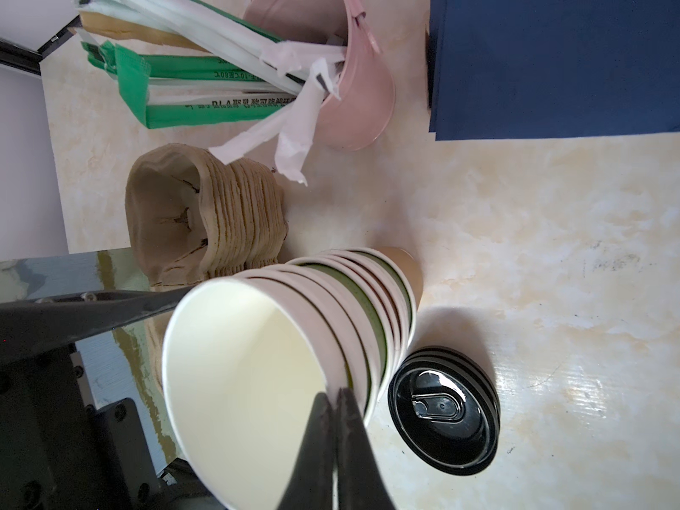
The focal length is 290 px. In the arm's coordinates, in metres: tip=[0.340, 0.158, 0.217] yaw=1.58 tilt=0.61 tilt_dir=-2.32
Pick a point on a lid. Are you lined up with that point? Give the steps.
Lid: pixel (443, 399)
Where the gripper would land if lowered straight down: (365, 373)
Gap right in the picture ≈ 0.016 m
Gap up in the picture ≈ -0.086 m
Picture right, in the arm's axes = (cos(yaw), sin(yaw)) = (cos(1.58), sin(1.58)) = (-0.009, 1.000)
Picture up, in the arm's axes = (-sin(yaw), cos(yaw)) = (-1.000, -0.009)
Move = gap right × picture right + gap up × picture up = 0.016 × (-0.009, 1.000) + (-0.086) × (-1.000, -0.009) = (0.086, 0.017) m
Target = tip + move = (0.340, 0.158) + (0.086, 0.017) = (0.426, 0.175) m
Distance to move = √(0.086² + 0.017²) = 0.088 m
Lined up (within 0.02 m)? 0.088 ≥ 0.02, so no
